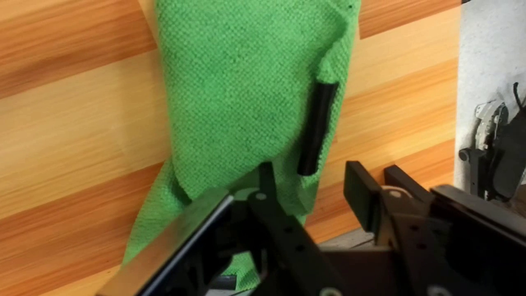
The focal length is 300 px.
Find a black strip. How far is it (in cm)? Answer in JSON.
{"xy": [318, 127], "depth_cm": 16.6}
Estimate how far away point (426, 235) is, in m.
0.093
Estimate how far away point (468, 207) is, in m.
0.116
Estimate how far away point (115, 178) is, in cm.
18.1
